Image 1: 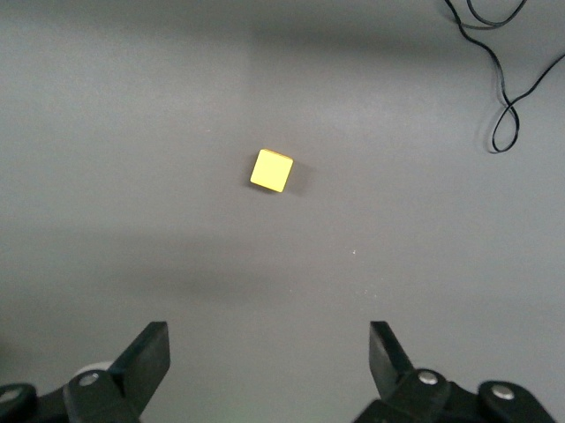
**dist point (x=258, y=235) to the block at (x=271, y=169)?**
0.126 meters

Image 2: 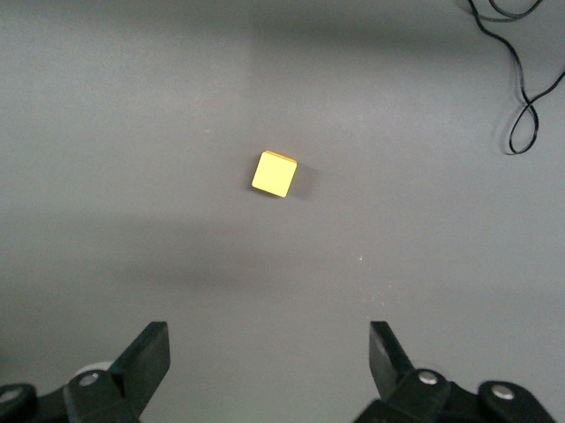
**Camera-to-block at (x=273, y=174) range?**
0.472 meters

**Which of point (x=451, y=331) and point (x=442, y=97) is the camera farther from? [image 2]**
point (x=451, y=331)

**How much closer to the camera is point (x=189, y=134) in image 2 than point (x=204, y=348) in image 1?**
0.098 meters

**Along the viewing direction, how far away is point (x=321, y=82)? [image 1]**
0.524 meters

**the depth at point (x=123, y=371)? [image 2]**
0.114 meters

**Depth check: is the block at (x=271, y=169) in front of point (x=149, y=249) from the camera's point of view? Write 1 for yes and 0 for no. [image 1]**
1

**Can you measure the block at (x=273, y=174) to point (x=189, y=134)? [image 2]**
0.149 meters

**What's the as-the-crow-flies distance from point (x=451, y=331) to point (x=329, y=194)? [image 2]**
0.315 meters

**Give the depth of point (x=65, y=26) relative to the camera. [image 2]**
0.486 meters

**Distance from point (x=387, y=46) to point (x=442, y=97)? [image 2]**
0.109 meters

